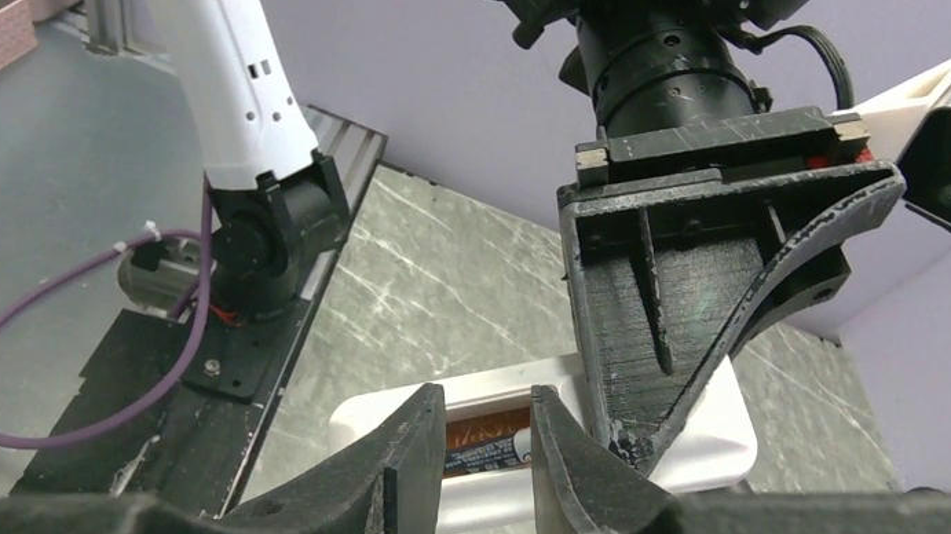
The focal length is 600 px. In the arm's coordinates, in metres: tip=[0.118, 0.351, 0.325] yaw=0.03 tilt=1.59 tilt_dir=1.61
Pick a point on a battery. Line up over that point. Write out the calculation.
Battery: at (485, 445)
Where the gripper would land: below the image
Offset right in the image ≈ 0.013 m
Offset up in the image ≈ 0.009 m
Image right, in the arm's axes = (cos(yaw), sin(yaw)) = (cos(0.03), sin(0.03)) = (1.000, 0.030)
Image up, in the arm's axes = (-sin(yaw), cos(yaw)) = (-0.030, 1.000)
Move = offset right · image right + offset up · image up = 0.013 · (1.000, 0.030) + 0.009 · (-0.030, 1.000) = (0.013, 0.009) m
Target = tip + move = (0.118, 0.351) + (0.013, 0.009) = (0.131, 0.360) m
Distance to move = √(0.013² + 0.009²) = 0.016 m
Lined up already (within 0.02 m)? 0.016 < 0.02, so yes
